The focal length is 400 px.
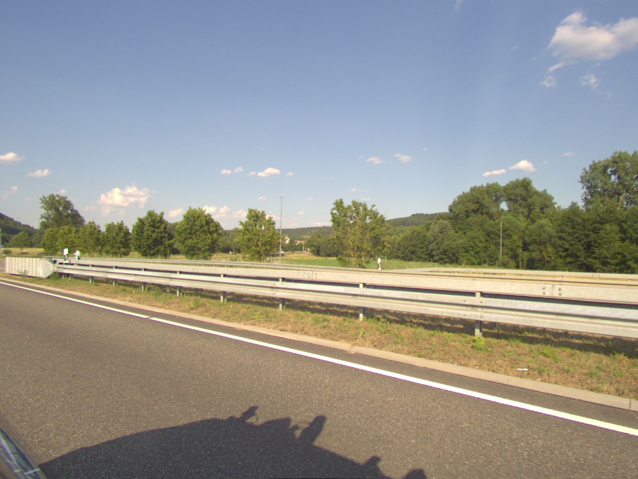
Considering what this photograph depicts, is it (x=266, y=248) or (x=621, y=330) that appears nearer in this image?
(x=621, y=330)

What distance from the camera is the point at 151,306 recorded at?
10.4 metres

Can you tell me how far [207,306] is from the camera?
10.3 m

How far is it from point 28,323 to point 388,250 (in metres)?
34.6

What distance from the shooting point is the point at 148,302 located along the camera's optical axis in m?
11.3

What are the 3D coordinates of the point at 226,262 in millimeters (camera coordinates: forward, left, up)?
(39028, 9074, -2197)

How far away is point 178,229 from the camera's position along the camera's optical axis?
196 feet

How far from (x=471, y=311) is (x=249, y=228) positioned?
45119 mm

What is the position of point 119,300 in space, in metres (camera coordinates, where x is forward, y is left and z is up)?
(11.93, 6.00, -1.78)

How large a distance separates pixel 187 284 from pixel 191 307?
0.70m

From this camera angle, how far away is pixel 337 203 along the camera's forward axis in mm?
40584

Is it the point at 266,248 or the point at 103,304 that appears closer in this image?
the point at 103,304

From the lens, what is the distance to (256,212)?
4974cm

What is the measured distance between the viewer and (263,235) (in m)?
48.4

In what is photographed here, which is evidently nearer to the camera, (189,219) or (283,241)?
(283,241)

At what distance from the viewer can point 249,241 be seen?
157ft

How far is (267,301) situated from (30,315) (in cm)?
635

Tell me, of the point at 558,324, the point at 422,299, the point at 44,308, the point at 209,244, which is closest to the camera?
the point at 558,324

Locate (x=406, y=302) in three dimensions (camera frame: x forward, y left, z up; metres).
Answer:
(6.82, -1.49, -1.04)

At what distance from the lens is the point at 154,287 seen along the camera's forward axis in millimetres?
10931

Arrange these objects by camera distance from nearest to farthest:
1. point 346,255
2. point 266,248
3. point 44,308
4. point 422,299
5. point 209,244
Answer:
1. point 422,299
2. point 44,308
3. point 346,255
4. point 266,248
5. point 209,244

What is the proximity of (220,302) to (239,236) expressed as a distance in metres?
39.0

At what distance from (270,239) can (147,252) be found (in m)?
33.3
